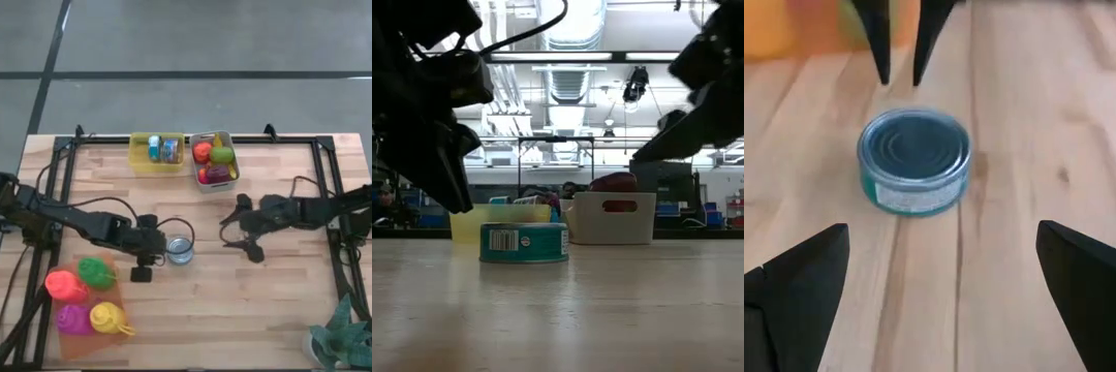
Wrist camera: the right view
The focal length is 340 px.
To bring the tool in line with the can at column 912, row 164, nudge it left.
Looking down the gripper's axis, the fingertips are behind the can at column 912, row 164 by 13 cm.
